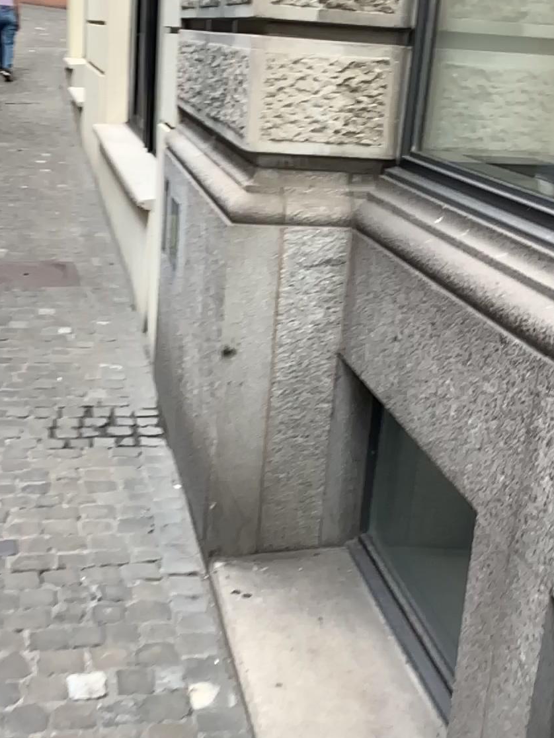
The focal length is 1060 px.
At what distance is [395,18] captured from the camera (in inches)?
101

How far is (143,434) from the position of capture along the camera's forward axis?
3962 mm

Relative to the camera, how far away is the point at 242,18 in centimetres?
259

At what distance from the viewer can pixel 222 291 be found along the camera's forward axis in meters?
2.84

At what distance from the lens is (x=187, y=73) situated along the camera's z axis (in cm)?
363

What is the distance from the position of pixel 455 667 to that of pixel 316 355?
1.10 metres

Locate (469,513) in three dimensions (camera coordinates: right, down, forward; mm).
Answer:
(436, 327, 2403)

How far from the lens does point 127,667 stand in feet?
8.02

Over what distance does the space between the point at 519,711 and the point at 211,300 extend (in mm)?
1589

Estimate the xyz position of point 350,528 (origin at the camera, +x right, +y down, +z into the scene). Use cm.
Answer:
(21, 45, 302)

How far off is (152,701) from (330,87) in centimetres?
151

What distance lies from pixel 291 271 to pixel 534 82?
2.68 feet

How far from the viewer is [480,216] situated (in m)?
2.05

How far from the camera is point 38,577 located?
9.28 ft

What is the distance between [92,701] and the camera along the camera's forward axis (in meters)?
2.30

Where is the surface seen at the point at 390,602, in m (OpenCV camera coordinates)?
(0.28, 0.57, 2.60)

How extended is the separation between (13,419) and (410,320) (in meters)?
2.15
